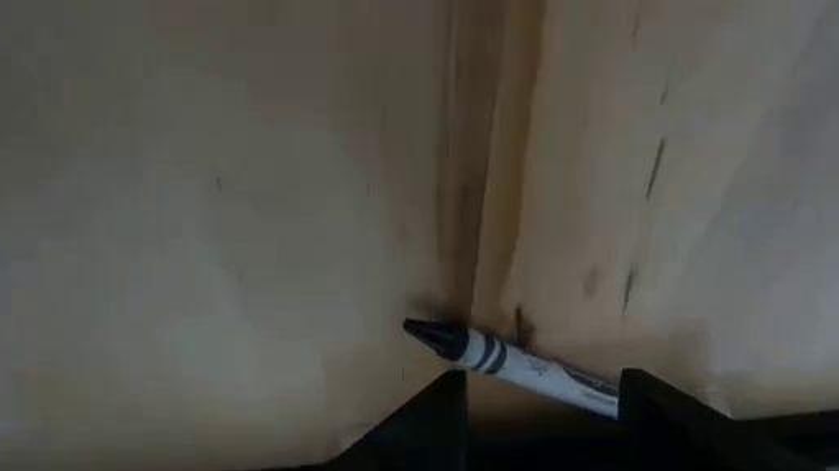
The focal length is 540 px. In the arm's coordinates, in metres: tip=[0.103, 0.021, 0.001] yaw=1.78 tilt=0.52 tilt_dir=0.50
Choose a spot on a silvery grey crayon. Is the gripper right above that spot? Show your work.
Silvery grey crayon: at (463, 345)
Where the gripper would land: (530, 344)
Error right in the picture ≈ -0.015 m
Error up in the picture ≈ 0.006 m
Picture right, in the arm's axes = (cos(yaw), sin(yaw)) = (cos(1.78), sin(1.78)) = (-0.208, 0.978)
Picture up, in the arm's axes = (-sin(yaw), cos(yaw)) = (-0.978, -0.208)
Move = error right × picture right + error up × picture up = -0.015 × (-0.208, 0.978) + 0.006 × (-0.978, -0.208) = (-0.003, -0.016) m
Goal = tip + move = (0.103, 0.021) + (-0.003, -0.016) = (0.100, 0.005) m
Length of the move = √((-0.003)² + (-0.016)²) = 0.016 m
Lined up (within 0.02 m)? 0.016 < 0.02, so yes
